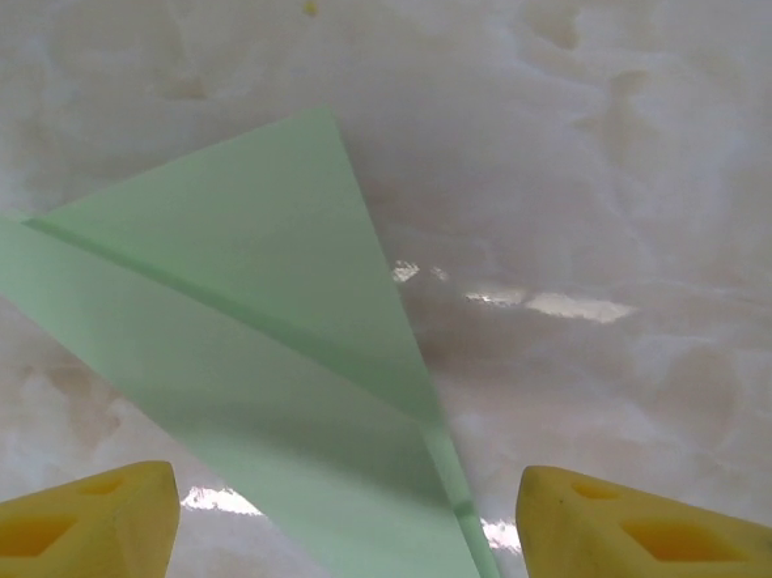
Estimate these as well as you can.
For the fingertips to be even with the paper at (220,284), the arm must advance 0.039 m.
The paper is positioned to the gripper's left.
The vertical component of the paper's offset from the gripper axis, in the wrist image, is 0.023 m up.
